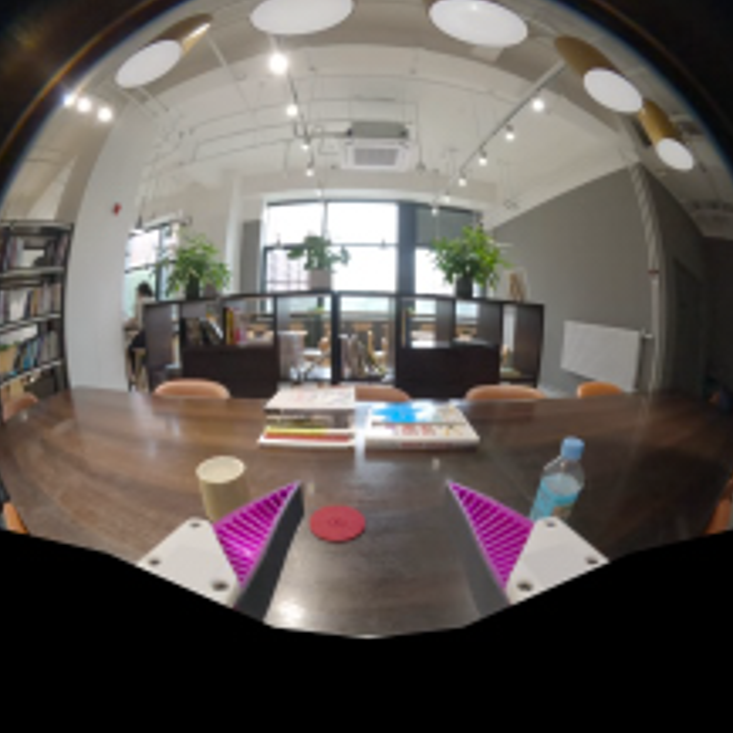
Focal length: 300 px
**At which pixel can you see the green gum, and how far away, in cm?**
I can't see the green gum here.

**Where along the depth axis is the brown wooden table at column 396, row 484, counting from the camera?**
53 centimeters

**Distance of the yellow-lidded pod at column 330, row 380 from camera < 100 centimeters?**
I don't see the yellow-lidded pod anywhere in the frame.

